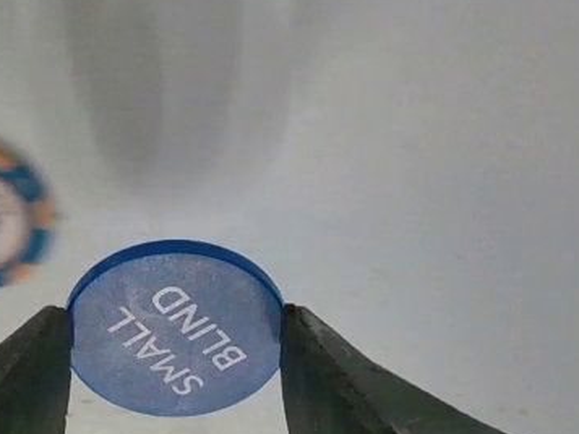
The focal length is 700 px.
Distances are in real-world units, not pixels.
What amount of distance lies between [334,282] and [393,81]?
5.6 cm

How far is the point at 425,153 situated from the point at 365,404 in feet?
0.339

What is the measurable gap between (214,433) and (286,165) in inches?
3.41

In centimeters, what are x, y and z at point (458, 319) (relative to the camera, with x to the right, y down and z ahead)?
(4.6, 2.9, 20.5)

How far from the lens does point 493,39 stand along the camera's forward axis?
0.575 feet

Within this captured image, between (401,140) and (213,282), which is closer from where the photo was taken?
(213,282)

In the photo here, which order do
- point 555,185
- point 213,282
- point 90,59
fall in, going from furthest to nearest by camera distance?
1. point 555,185
2. point 90,59
3. point 213,282

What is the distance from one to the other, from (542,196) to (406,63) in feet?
0.172

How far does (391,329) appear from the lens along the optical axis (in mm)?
203

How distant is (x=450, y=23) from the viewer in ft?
0.565

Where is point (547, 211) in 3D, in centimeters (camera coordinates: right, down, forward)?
(6.6, -0.1, 19.5)

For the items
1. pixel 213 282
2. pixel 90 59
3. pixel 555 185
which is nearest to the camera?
pixel 213 282

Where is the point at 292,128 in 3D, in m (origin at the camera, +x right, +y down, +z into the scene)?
(0.000, -0.022, 0.176)

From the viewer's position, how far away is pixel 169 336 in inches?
5.69

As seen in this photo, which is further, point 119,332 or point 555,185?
point 555,185

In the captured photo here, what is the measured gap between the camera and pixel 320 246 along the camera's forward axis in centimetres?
19.0

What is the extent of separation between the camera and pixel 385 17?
169 millimetres

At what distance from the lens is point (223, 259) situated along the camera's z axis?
0.458 feet

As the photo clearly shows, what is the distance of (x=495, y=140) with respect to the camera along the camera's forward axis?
0.185 m

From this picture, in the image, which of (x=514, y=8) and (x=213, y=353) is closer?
(x=213, y=353)

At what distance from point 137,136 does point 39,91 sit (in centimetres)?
2.6

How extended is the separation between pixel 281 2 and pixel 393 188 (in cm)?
5.6

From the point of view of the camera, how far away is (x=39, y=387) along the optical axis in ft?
0.335
